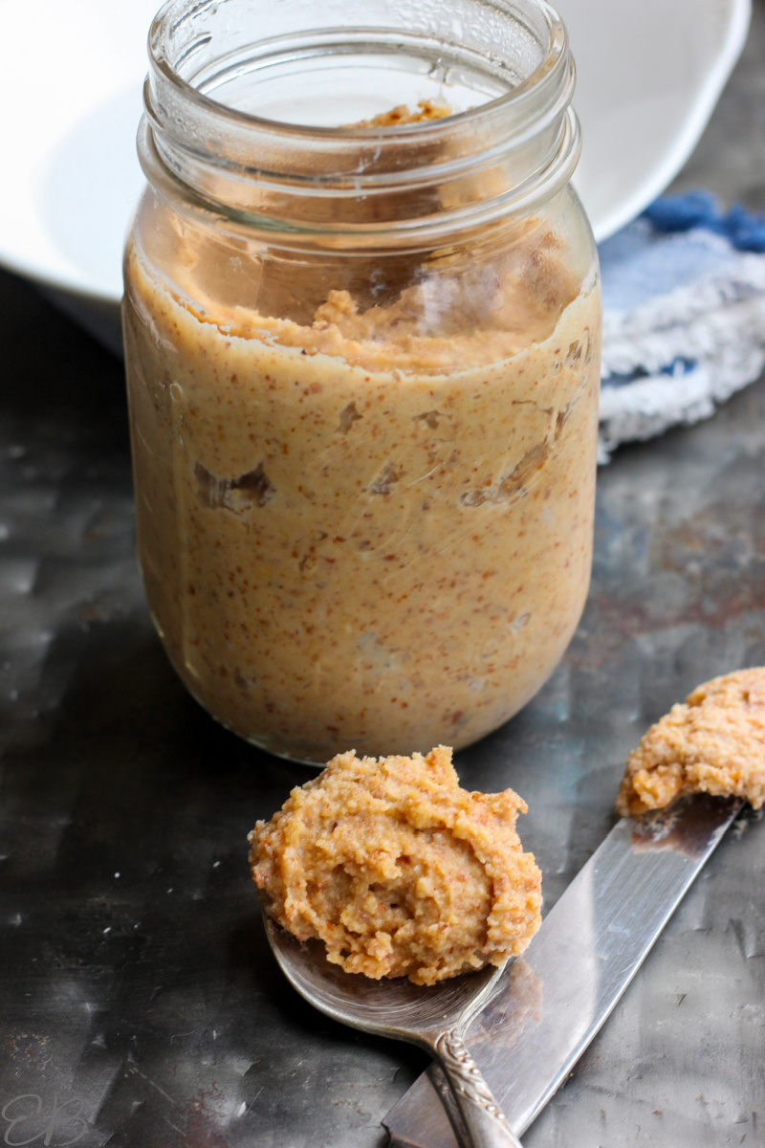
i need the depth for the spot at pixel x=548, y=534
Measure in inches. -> 12.3 inches
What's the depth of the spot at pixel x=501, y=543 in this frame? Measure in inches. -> 12.0 inches
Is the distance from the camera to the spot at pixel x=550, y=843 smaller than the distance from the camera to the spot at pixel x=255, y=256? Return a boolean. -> False
